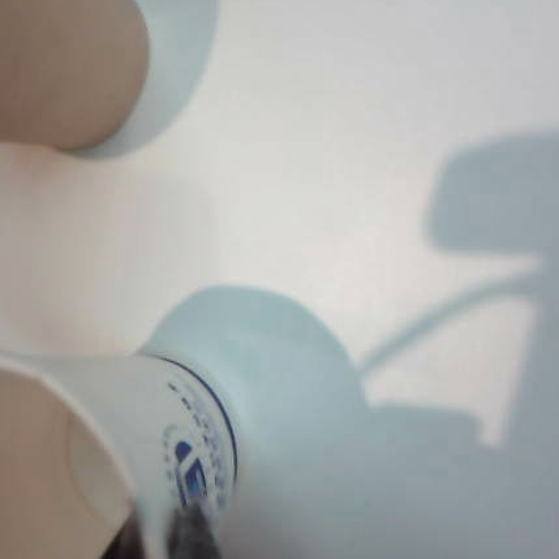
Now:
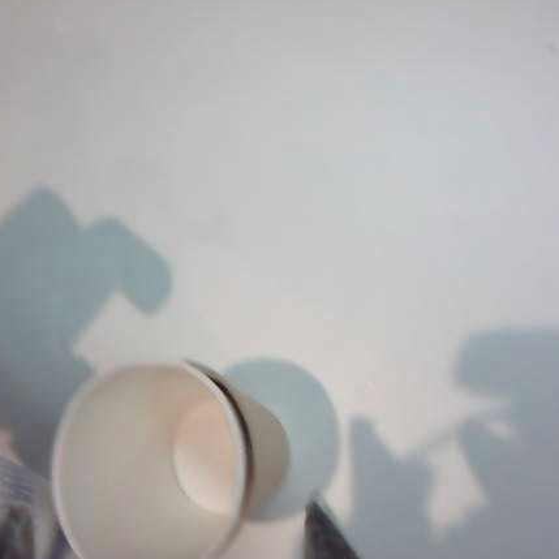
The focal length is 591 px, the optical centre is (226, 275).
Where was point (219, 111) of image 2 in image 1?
out of view
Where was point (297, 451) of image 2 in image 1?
[160, 51]
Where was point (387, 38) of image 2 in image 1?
out of view
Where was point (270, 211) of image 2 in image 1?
out of view
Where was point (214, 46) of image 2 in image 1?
out of view
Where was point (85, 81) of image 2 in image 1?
out of view
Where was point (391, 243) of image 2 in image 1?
out of view
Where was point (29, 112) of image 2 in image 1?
out of view
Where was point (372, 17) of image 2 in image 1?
out of view
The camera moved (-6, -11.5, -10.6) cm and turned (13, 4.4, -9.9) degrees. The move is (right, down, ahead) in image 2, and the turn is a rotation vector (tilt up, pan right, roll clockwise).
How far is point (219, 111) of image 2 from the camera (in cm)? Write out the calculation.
Match in image 1: out of view, so can't triangulate
Depth by eye ≈ 35.9 cm
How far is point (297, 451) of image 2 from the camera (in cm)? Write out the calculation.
Match in image 1: (160, 51)
Lens distortion: small
Corrected for the turn = (160, 51) rotated by (-13, -4.4, 9.9) degrees = (145, 181)
Shift in y = 181 − 451 = -270 px
Pixels from centre = 181 − 275 = -94 px
Depth = (focal length × move down − pixels from centre × move ahead) / shift = (591 × (-11.5) − (-94) × (-10.6)) / (-270) = (-6796.5 − 996.4) / (-270) = -7792.9 / (-270) = 28.9 cm
